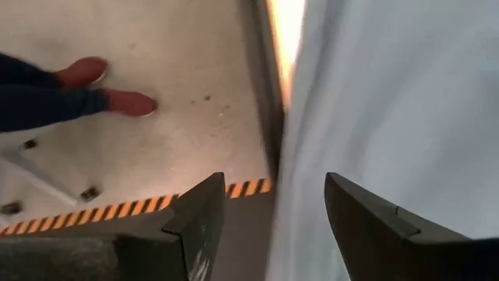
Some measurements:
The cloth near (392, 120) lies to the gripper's right.
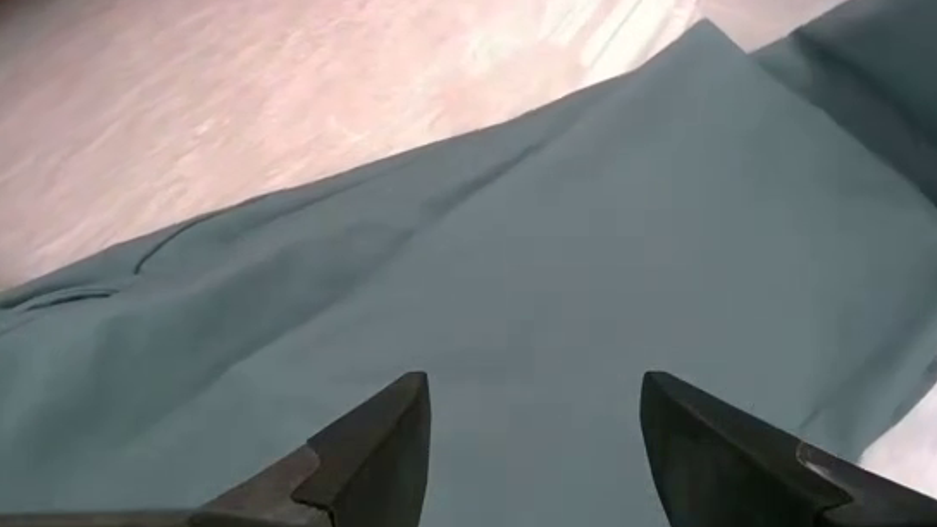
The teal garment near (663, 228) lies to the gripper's right.
